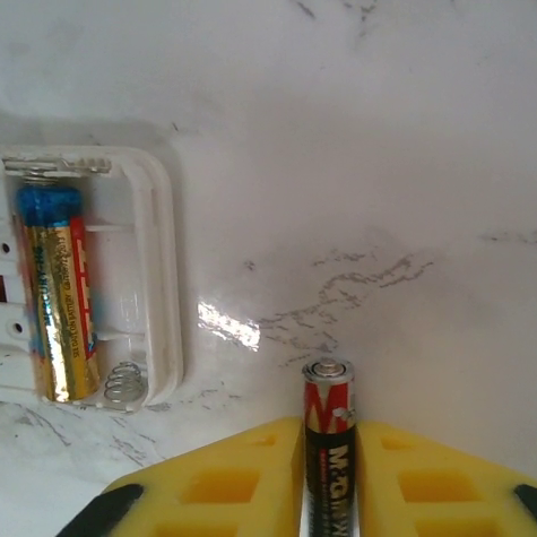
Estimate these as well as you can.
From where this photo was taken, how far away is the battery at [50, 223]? 0.081 metres from the camera.
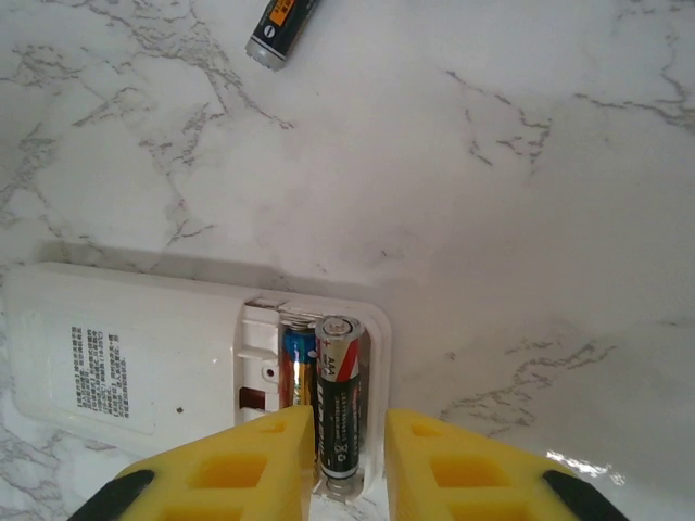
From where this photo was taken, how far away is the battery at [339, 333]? 0.097 metres from the camera.
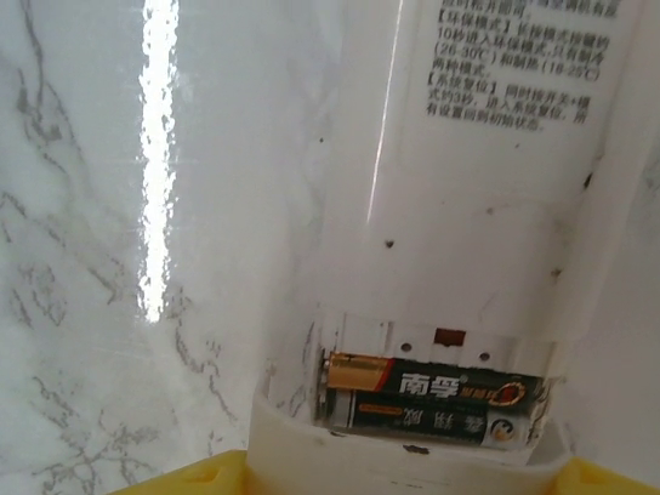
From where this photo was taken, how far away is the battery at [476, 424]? 0.101 metres from the camera.
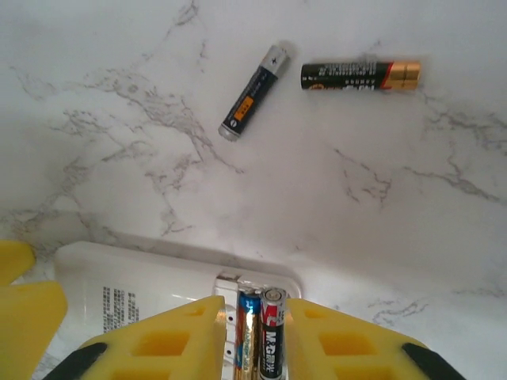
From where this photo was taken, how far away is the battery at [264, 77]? 0.127 metres from the camera.
